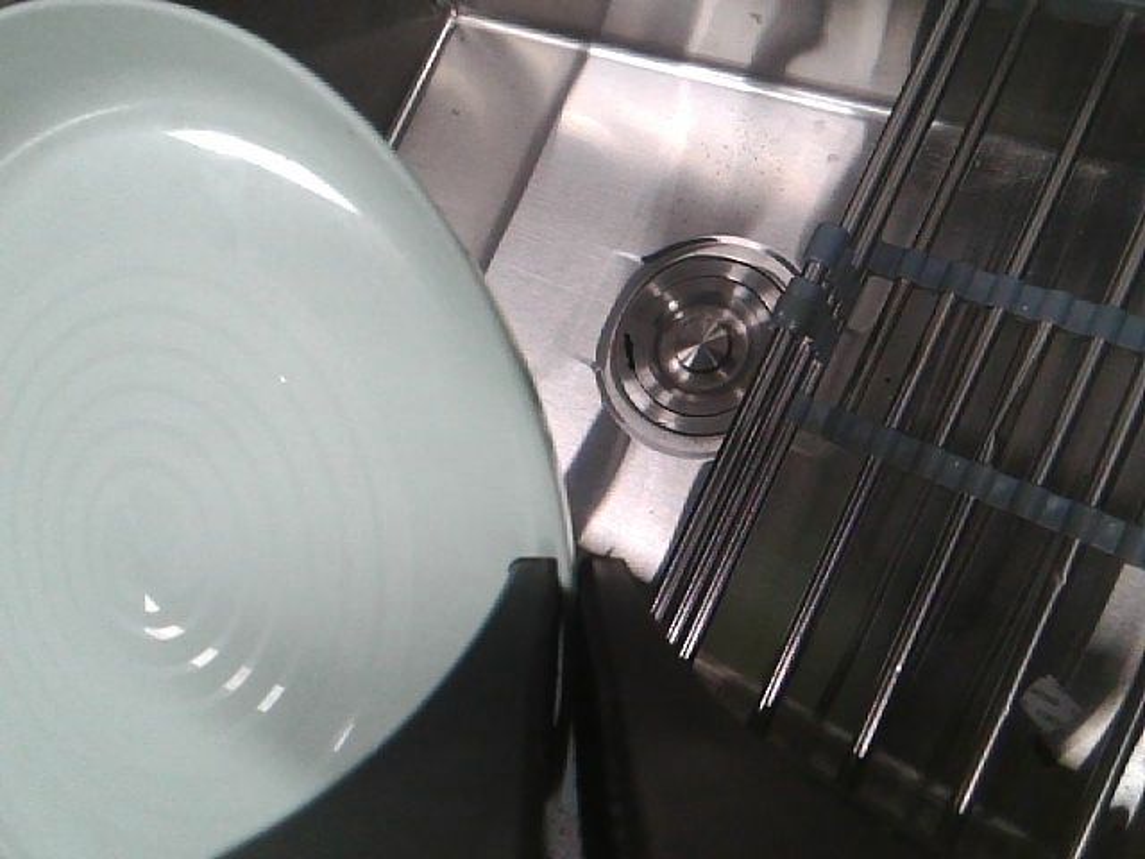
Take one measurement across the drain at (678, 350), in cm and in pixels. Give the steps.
True size ≈ 13.1 cm
Opposite edges: (635, 438), (735, 238)
Size in pixels = √((735 − 635)² + (438 − 238)²) = 224 px
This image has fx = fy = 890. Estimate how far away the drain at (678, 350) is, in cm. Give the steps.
Depth = focal length × true size / size in pixels = 890 × 13.1 / 224 = 52.0 cm
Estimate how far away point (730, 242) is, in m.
0.519
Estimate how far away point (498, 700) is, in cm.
8.1
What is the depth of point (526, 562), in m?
0.113
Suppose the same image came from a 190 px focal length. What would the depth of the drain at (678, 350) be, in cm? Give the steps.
Depth = focal length × true size / size in pixels = 190 × 13.1 / 224 = 11.1 cm
